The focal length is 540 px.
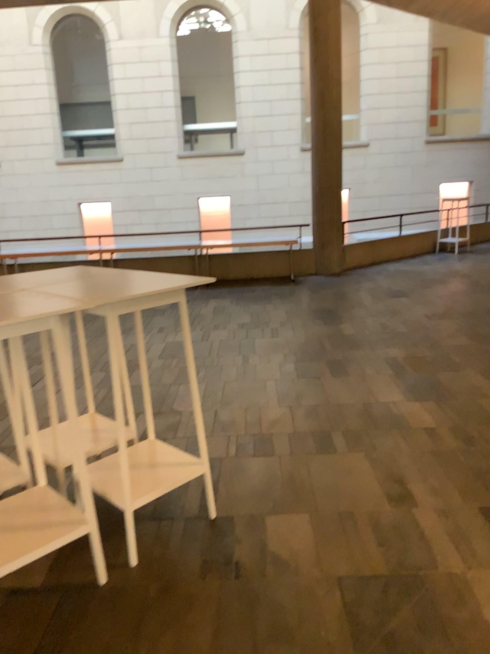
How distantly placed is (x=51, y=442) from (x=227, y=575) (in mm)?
1213

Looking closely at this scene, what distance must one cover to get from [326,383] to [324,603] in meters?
2.48

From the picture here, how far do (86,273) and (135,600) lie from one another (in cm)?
140

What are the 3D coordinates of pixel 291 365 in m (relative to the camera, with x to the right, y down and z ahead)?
(0.43, 0.42, 4.94)

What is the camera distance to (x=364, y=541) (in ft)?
7.95

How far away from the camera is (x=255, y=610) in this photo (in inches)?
80.9

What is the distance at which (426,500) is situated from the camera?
271cm

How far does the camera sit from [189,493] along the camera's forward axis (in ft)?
9.29

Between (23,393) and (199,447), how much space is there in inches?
33.8

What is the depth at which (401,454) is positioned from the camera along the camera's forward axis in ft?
10.5

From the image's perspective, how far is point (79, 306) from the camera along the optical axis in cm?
217

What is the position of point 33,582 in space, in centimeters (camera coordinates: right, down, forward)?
(-88, 110, 227)

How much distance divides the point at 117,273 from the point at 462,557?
6.48 ft

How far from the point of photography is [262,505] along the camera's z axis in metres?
2.74

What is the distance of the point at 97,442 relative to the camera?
293 cm

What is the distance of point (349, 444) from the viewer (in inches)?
133

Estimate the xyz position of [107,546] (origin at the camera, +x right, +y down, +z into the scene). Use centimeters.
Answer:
(-63, 104, 247)

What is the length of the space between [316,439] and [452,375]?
1629 millimetres
